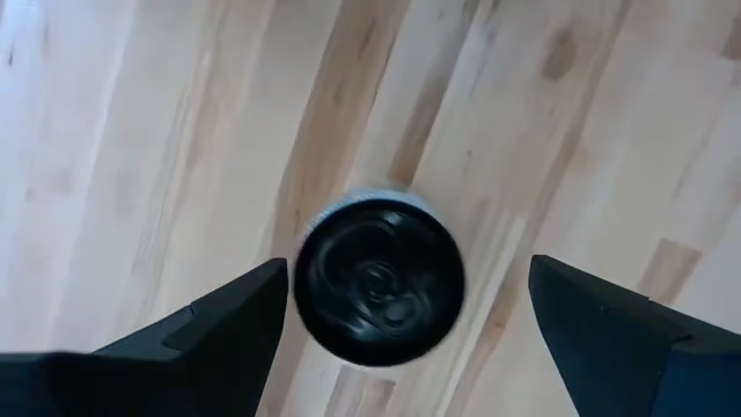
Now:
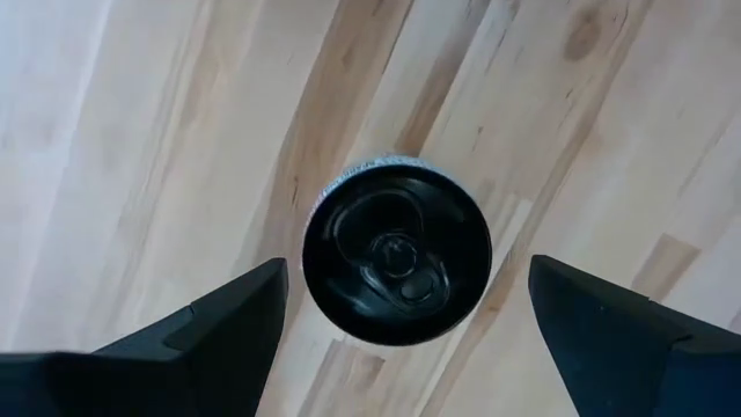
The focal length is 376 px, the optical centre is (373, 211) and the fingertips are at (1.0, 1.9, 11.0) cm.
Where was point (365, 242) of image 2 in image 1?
[349, 270]
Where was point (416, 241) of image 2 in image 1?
[395, 268]
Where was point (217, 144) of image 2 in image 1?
[220, 183]
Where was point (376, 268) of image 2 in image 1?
[360, 293]
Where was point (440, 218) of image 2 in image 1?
[414, 243]
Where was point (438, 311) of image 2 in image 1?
[419, 329]
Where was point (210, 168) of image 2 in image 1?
[215, 207]
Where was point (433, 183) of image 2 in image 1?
[409, 214]
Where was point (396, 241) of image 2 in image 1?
[376, 268]
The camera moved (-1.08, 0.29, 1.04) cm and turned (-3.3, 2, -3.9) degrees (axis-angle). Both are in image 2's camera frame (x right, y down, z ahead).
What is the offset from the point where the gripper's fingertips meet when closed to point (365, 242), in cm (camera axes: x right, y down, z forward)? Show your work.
Same point in image 1: (349, 270)
Lens distortion: small
Corrected for the turn = (349, 270) rotated by (3.3, -2, 3.9) degrees = (333, 246)
Shift in x = 333 − 365 = -32 px
Pixels from centre = 333 − 373 = -40 px
Depth = (focal length × move right − pixels from centre × move ahead) ÷ shift = (376 × (-1.08) − (-40) × 1.04) ÷ (-32) = (-406.08 − (-41.6)) ÷ (-32) = -364.48 ÷ (-32) = 11.4 cm
Right of the camera = (x − centre x) × depth ÷ focal length = (365 − 373) × 11.4 ÷ 376 = -0.2 cm
Down from the camera = (y − centre y) × depth ÷ focal length = (242 − 211) × 11.4 ÷ 376 = 0.9 cm
Offset = (right, down, depth) − fingertips = (-0.2, 0.9, 11.4) − (1.0, 1.9, 11.0) = (-1.2, -1.0, 0.4) cm
Between the fingers? maybe
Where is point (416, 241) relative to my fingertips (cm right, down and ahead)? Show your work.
Same point in image 1: (395, 268)
Lens distortion: small
Corrected for the turn = (395, 268) rotated by (3.3, -2, 3.9) degrees = (379, 247)
Shift in x = 379 − 416 = -37 px
Pixels from centre = 379 − 373 = 6 px
Depth = (focal length × move right − pixels from centre × move ahead) ÷ shift = (376 × (-1.08) − 6 × 1.04) ÷ (-37) = (-406.08 − 6.24) ÷ (-37) = -412.32 ÷ (-37) = 11.1 cm
Right of the camera = (x − centre x) × depth ÷ focal length = (416 − 373) × 11.1 ÷ 376 = 1.3 cm
Down from the camera = (y − centre y) × depth ÷ focal length = (241 − 211) × 11.1 ÷ 376 = 0.9 cm
Offset = (right, down, depth) − fingertips = (1.3, 0.9, 11.1) − (1.0, 1.9, 11.0) = (0.3, -1.0, 0.1) cm
Between the fingers? yes
